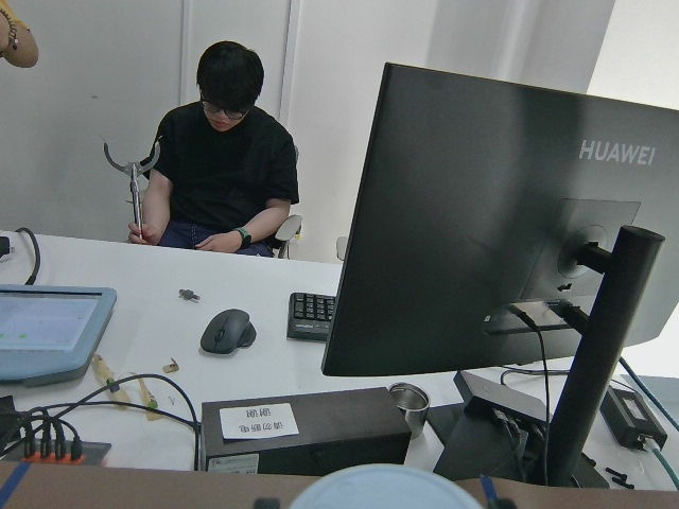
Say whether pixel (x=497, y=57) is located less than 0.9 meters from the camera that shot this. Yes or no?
No
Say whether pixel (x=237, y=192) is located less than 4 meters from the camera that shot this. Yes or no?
Yes
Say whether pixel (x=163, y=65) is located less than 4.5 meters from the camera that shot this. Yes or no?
Yes
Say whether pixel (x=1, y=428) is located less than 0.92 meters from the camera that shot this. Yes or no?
Yes
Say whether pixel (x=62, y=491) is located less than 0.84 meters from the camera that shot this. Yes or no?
Yes
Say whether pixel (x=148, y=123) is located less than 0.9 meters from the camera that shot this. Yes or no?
No
